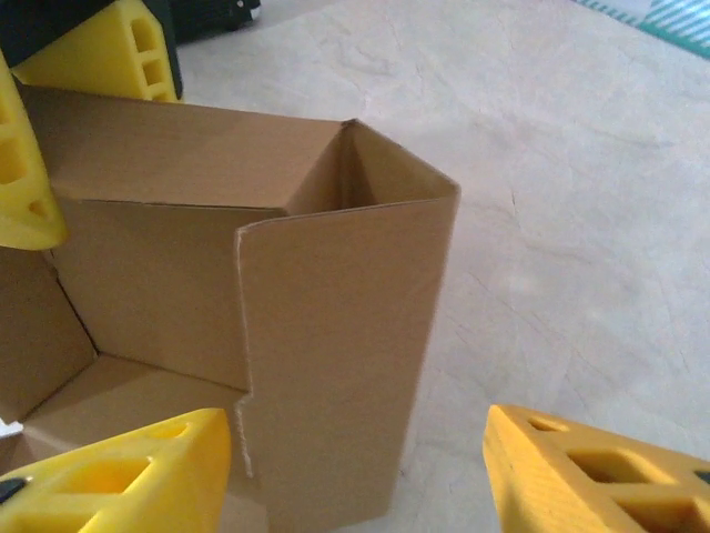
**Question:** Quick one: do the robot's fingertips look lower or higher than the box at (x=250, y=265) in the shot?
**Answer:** lower

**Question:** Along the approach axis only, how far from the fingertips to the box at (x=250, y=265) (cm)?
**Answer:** 1.5 cm

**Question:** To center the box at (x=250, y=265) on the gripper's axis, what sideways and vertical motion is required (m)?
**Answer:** left: 0.023 m, then up: 0.032 m

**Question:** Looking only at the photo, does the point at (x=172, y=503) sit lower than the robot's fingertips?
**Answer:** yes

